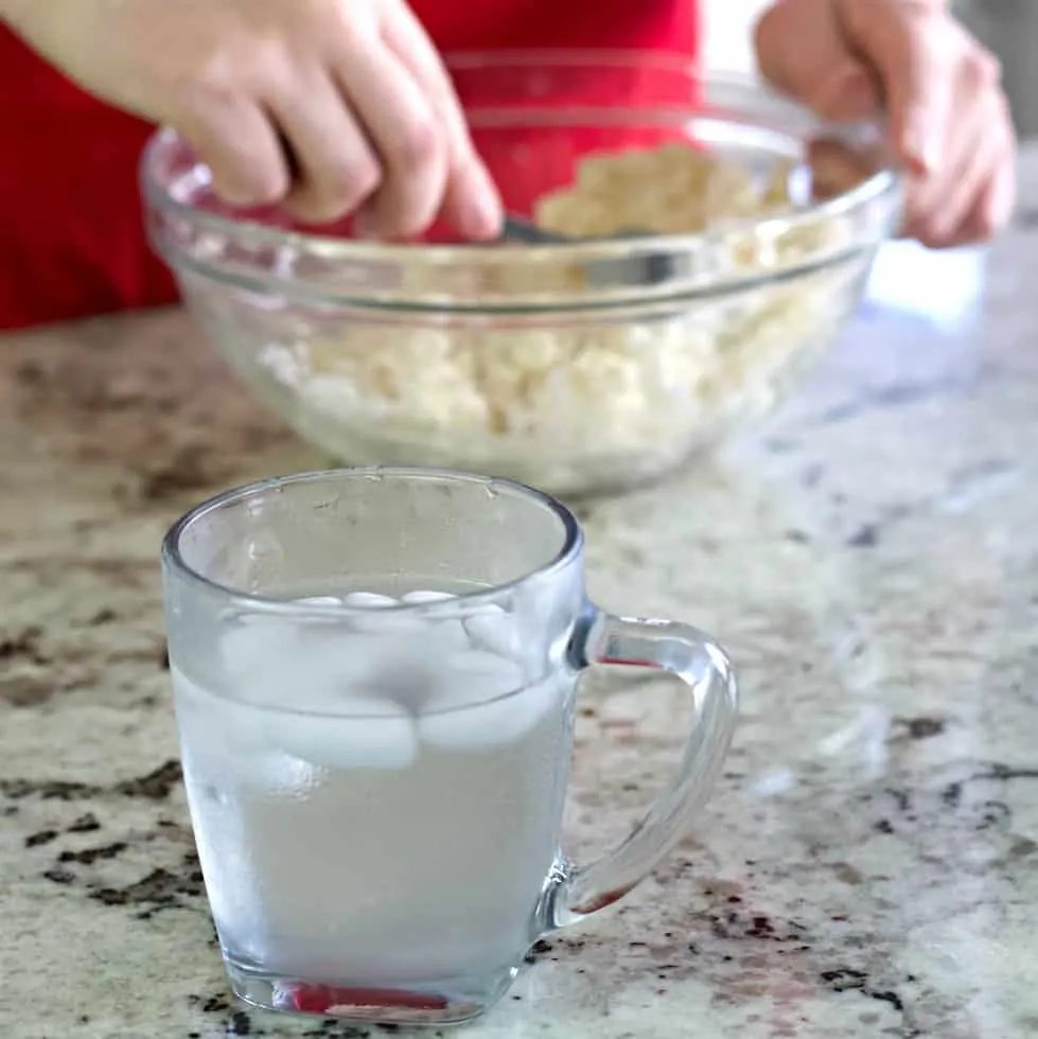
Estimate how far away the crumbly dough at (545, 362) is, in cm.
78.2
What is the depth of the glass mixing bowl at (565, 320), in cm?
77.9
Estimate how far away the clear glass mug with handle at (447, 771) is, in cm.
52.3
